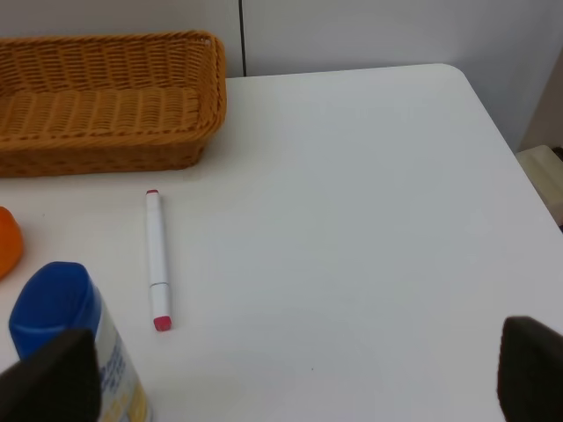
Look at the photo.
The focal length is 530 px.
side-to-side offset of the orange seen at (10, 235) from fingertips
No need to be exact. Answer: 22 cm to the left
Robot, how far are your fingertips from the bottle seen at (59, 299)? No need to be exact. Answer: 17 cm
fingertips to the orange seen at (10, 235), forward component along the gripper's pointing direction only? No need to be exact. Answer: 31 cm
